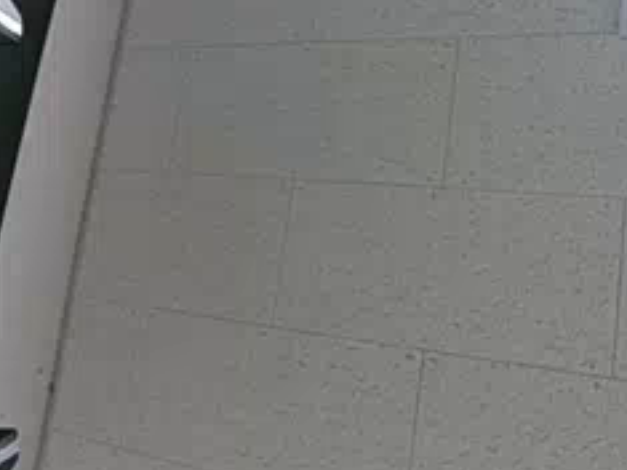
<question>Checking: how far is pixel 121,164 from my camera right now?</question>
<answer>50.7 in.</answer>
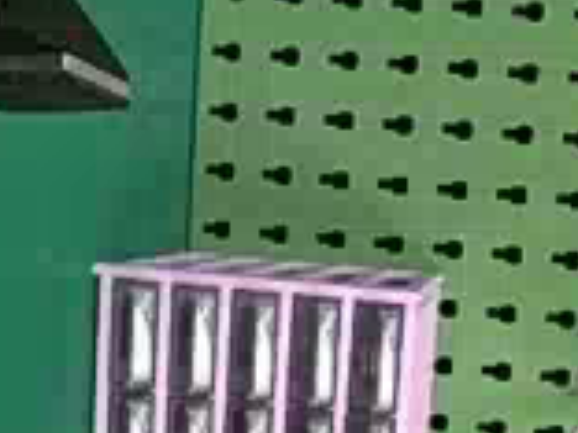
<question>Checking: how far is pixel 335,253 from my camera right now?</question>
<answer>26.8 in.</answer>
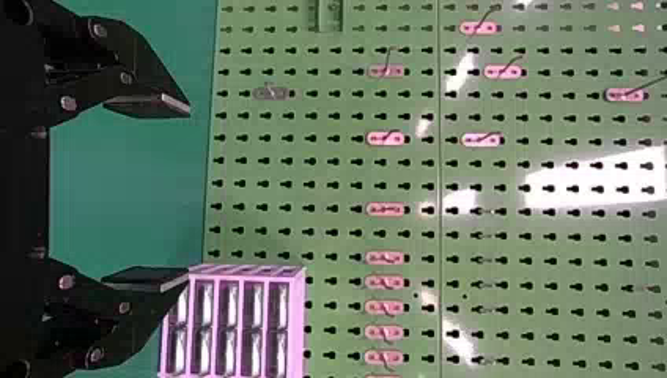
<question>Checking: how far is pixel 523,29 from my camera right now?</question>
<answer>29.5 in.</answer>
